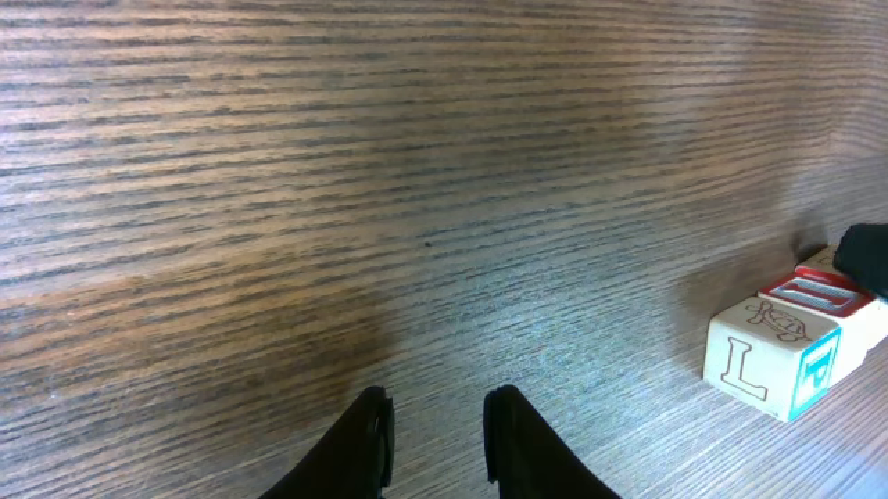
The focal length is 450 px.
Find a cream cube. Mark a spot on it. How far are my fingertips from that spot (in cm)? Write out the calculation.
Where the fingertips would meet: pixel (440, 410), depth: about 9.5 cm
Cream cube: pixel (772, 344), depth: about 15.3 cm
Ahead = object depth - fingertip depth = 15.3 - 9.5 = 5.8 cm
Right of the fingertips: about 11.3 cm
Down from the fingertips: about -0.2 cm
Straight-line distance = sqrt(ahead^2 + right^2 + down^2) = sqrt(5.8^2 + 11.3^2 + (-0.2)^2) = 12.7 cm
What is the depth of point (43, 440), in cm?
7.5
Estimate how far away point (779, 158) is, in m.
0.167
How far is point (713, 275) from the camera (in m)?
0.165
